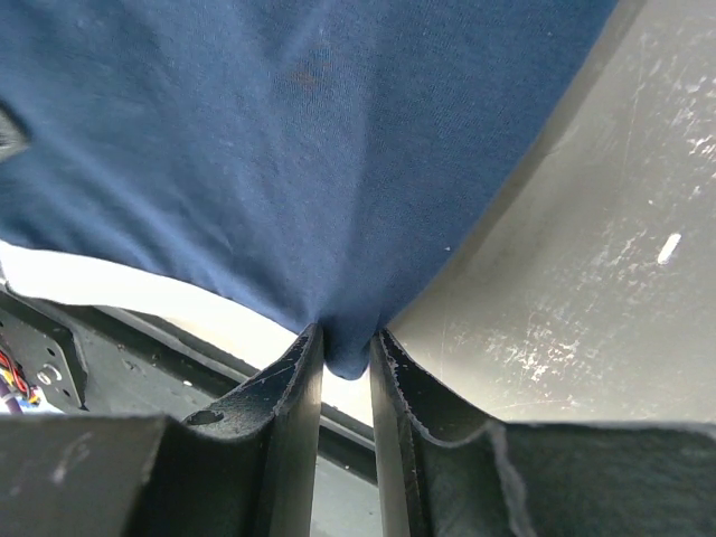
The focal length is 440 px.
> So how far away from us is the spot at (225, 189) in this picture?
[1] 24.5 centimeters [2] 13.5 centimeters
[2]
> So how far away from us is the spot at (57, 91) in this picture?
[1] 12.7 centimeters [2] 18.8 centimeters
[1]
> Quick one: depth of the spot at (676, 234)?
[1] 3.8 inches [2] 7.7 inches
[1]
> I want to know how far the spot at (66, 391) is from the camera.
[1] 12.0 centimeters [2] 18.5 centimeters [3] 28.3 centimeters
[3]
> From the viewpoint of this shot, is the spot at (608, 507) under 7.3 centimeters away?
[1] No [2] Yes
[2]
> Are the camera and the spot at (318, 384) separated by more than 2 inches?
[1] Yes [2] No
[1]
